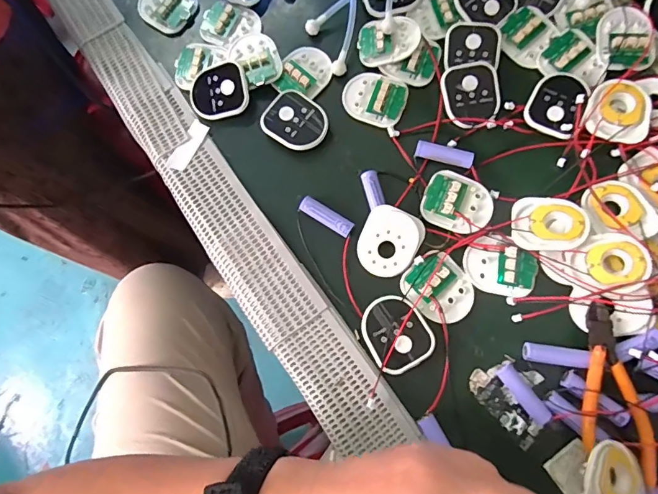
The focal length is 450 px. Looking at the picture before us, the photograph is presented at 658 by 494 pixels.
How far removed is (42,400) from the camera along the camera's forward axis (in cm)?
109.9

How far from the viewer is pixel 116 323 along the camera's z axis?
571 mm

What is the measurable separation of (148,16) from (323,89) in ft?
0.64

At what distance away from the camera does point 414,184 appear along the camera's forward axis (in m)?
0.40

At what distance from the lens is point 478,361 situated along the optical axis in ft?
1.23

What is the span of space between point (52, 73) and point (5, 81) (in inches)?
2.10

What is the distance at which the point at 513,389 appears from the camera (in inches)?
14.25

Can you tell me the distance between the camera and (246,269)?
39.4cm

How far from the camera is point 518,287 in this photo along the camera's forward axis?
372mm

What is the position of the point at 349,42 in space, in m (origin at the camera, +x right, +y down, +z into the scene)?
(0.020, -0.195, 0.424)

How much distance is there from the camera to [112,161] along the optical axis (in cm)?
60.3

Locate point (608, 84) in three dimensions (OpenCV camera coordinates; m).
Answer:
(0.240, -0.140, 0.380)

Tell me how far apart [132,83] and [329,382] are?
0.33 metres

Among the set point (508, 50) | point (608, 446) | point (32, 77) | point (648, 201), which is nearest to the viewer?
point (608, 446)

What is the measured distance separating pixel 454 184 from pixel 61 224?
1.738ft

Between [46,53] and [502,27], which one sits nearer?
[502,27]

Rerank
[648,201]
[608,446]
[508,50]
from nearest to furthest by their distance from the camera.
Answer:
[608,446], [648,201], [508,50]

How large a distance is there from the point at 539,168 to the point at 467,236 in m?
0.10

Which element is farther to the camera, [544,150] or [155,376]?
[155,376]

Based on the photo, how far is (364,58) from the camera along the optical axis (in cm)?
42.4

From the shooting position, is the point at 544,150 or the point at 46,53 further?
the point at 46,53

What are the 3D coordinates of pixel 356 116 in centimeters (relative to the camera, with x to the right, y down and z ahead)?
(2.5, -12.1, 41.4)

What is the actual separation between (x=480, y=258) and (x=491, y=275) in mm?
17
